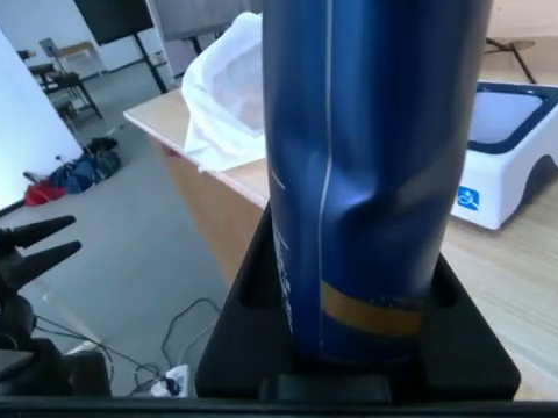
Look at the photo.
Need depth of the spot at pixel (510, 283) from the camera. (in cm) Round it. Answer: That's 25 cm.
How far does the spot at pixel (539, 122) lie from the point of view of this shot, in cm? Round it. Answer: It's roughly 26 cm from the lens.
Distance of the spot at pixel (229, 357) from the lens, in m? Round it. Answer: Somewhere near 0.07 m.
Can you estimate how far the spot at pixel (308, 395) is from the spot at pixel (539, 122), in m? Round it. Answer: approx 0.29 m
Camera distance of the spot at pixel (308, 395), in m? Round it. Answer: Approximately 0.06 m.
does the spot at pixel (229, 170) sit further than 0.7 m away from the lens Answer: No.
